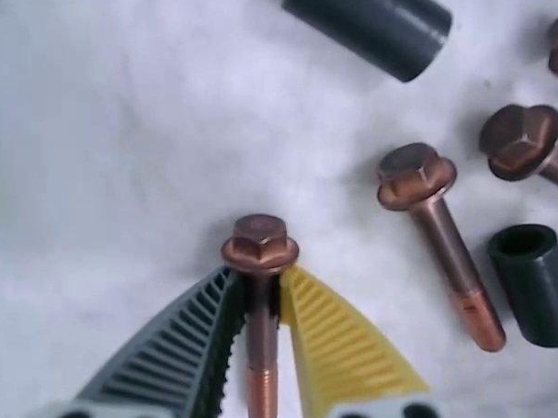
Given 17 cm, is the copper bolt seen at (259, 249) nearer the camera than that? Yes.
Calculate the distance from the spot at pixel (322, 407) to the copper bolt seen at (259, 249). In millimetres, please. 38 mm.
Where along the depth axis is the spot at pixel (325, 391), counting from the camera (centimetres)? 8.6 cm.
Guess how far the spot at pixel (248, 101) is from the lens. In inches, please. 3.9 in.
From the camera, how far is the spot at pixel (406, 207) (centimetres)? 9.8 cm.
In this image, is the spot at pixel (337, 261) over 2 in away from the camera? Yes.
